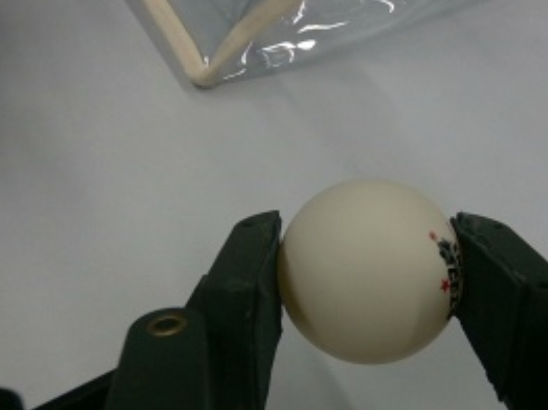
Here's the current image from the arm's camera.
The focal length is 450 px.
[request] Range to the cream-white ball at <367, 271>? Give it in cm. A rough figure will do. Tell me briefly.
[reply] Roughly 7 cm.
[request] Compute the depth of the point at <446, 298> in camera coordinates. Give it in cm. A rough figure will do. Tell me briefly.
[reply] About 7 cm from the camera.
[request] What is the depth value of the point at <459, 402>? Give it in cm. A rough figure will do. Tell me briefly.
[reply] Estimated at 14 cm.
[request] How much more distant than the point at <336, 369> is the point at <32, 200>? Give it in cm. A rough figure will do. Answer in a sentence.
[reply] My estimate is 3 cm.
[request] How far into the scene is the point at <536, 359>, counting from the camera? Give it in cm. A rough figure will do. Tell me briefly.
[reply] Maybe 6 cm.
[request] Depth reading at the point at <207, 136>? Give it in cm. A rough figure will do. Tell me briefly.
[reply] About 20 cm.
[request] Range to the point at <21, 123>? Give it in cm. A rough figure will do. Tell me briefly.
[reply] Somewhere near 20 cm.
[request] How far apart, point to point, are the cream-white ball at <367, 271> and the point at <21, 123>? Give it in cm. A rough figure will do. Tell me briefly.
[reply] Close to 18 cm.
